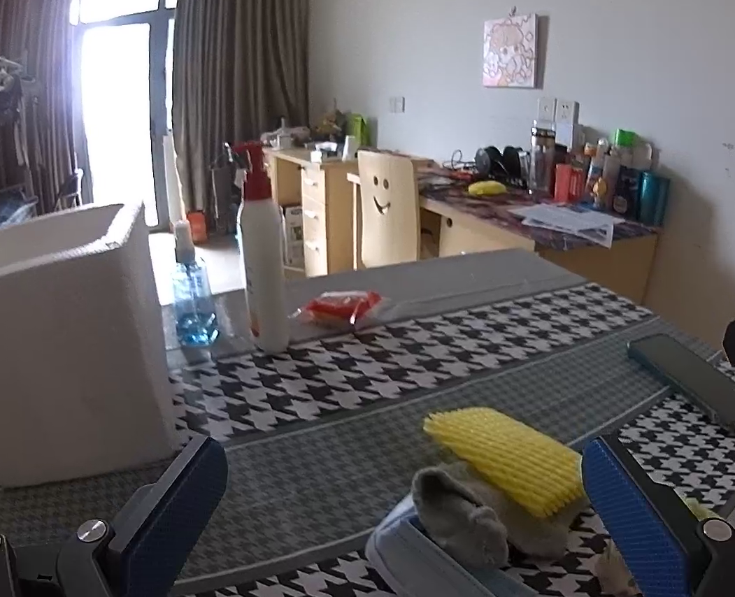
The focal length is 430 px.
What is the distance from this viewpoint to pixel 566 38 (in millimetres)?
1163

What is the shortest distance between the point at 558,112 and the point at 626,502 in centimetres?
152.5

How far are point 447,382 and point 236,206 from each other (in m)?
3.111

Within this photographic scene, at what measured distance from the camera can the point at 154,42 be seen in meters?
2.938

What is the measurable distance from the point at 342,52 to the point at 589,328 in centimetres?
299.1

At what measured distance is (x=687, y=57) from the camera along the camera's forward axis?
0.804 m

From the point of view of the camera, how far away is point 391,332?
1.485ft

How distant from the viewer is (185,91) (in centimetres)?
310.8

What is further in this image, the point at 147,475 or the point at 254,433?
the point at 254,433

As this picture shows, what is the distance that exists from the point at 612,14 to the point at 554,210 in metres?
0.718

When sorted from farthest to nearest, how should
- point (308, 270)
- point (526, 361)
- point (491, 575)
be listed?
point (308, 270) > point (526, 361) > point (491, 575)

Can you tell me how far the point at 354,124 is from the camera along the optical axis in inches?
103.58

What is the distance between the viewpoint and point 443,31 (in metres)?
1.737

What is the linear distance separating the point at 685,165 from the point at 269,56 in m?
3.451

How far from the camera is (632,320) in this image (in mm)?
477

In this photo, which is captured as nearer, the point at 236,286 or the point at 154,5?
the point at 236,286

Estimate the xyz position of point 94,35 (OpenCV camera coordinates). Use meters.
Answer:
(-2.412, -2.271, 2.639)

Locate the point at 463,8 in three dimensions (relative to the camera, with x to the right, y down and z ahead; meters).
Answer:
(0.397, -1.304, 1.577)

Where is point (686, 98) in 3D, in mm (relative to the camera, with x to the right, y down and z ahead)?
(863, -571, 852)

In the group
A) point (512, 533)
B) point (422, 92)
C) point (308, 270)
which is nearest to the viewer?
point (512, 533)

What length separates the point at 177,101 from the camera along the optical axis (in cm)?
311.5

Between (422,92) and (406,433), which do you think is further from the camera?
(422,92)

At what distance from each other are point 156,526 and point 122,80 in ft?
13.302
